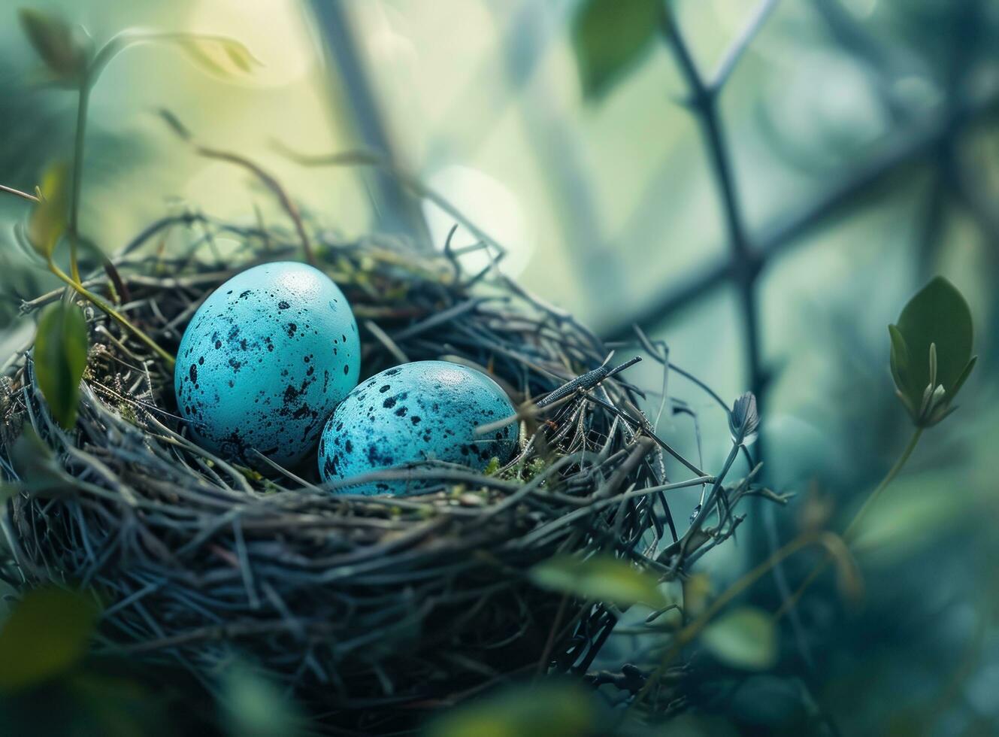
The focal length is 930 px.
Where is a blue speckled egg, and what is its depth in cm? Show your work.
Location: (267, 362)
Opposite edges: (216, 452), (318, 270)
Size in the image = sqrt((318 - 216)^2 + (452 - 270)^2) = 209 px
Physical size ≈ 2.5 cm
Depth = focal length * physical size / size in the image = 930 * 2.5 / 209 = 11.1 cm
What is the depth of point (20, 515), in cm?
9.2
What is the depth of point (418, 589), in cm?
7.9
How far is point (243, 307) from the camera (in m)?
0.11
